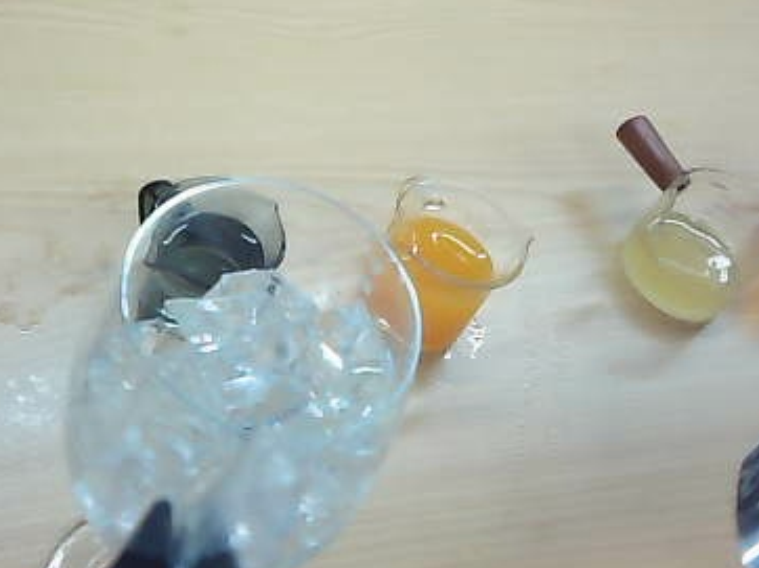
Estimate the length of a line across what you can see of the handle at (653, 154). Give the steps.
True size ≈ 4.1 cm
Edge pixels: (627, 122), (674, 181)
Apparent size = √((674 - 627)² + (181 - 122)²) = 75 px
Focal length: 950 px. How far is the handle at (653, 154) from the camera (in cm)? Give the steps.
Depth = focal length × true size / apparent size = 950 × 4.1 / 75 = 51.9 cm
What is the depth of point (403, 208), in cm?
48.4
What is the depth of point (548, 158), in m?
0.560
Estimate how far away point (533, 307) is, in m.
0.480
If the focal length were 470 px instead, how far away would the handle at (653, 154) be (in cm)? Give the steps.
Depth = focal length × true size / apparent size = 470 × 4.1 / 75 = 25.7 cm
